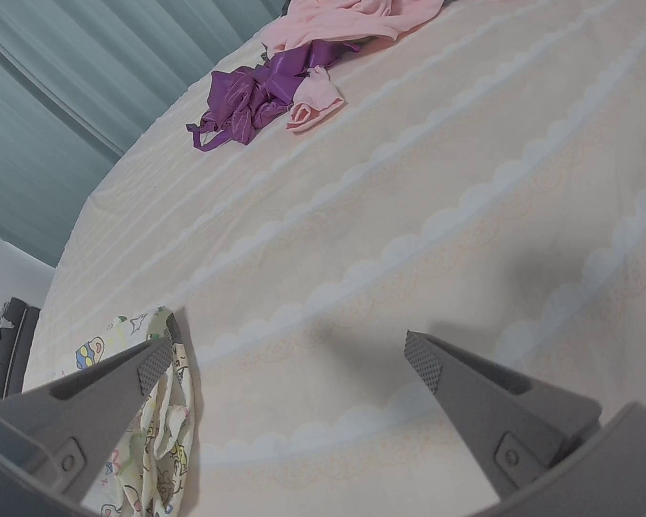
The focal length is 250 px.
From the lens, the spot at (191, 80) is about 100 cm away.
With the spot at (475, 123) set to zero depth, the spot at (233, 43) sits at 78 cm.
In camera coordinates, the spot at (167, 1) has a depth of 64 cm.
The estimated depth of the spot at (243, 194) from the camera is 25 cm.
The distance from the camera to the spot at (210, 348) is 18 cm.
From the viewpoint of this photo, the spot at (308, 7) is 27 cm away.
